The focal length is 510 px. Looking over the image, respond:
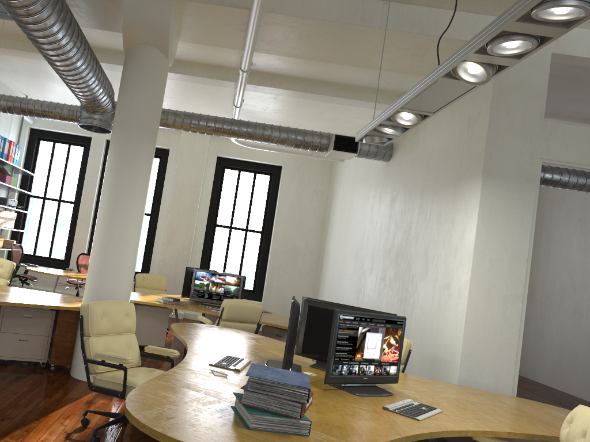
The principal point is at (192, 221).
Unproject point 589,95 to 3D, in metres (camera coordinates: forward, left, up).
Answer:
(6.83, -5.31, 1.68)

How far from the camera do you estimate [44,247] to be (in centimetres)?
1788

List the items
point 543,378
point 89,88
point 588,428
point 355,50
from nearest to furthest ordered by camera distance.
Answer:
point 588,428 → point 355,50 → point 89,88 → point 543,378

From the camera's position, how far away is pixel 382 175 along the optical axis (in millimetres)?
8334

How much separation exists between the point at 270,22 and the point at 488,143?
260 cm

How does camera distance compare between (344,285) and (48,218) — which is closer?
(344,285)

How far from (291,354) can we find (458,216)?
3053 mm

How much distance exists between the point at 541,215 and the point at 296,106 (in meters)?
6.70

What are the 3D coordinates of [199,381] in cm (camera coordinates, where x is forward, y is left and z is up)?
(314, -4, -99)

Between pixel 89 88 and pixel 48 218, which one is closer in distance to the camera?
pixel 89 88

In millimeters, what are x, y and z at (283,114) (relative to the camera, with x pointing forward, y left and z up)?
(9801, -1742, 2050)

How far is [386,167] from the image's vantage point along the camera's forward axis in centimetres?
820

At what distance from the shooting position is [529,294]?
37.8ft

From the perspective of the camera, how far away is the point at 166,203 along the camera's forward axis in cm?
1221

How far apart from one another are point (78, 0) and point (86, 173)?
6.79 m

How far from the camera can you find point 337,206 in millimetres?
11078

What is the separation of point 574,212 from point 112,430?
10781 mm

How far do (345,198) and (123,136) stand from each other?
624 centimetres

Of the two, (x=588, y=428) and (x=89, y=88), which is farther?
(x=89, y=88)

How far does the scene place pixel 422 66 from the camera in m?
6.06

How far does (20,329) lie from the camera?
5.55 meters

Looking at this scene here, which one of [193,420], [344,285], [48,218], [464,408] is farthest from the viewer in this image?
[48,218]

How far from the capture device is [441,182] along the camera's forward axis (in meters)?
6.12
